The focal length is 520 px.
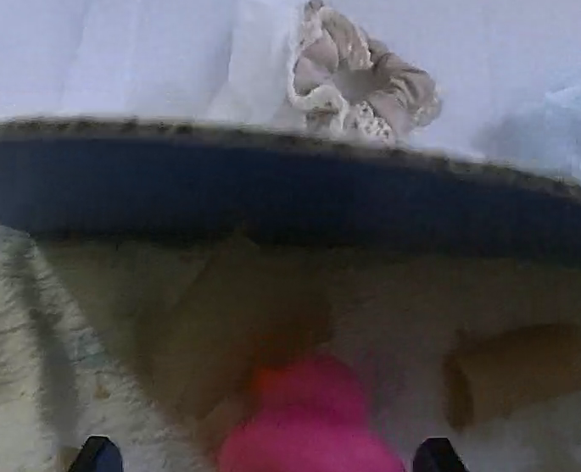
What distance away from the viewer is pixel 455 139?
0.168 meters

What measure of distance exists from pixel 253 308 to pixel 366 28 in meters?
0.104

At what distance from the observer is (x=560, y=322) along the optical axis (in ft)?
0.516

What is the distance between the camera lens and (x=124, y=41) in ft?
0.533

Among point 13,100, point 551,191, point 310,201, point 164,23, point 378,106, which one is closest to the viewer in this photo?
point 551,191

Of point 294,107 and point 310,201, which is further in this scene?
point 294,107

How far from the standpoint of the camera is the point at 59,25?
0.471ft

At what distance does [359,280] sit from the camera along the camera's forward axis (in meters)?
0.151

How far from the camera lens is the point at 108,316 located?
5.39 inches

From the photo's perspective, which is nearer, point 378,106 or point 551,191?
point 551,191

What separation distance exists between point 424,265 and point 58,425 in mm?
115

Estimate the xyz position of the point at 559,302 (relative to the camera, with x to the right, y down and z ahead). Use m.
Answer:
(0.091, 0.020, 0.160)

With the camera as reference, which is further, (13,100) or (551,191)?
(13,100)

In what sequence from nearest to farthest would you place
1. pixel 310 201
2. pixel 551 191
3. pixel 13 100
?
pixel 551 191, pixel 310 201, pixel 13 100

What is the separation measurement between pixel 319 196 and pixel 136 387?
0.091 metres

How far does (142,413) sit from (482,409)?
9.8cm

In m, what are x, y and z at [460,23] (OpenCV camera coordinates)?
(0.063, -0.080, 0.176)

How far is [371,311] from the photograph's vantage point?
0.488ft

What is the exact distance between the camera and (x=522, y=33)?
0.588 feet

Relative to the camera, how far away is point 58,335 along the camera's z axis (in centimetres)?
13.2

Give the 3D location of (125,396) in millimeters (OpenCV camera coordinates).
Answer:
(-44, 42, 130)

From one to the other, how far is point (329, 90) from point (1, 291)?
0.104m

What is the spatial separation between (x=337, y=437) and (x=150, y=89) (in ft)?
0.396
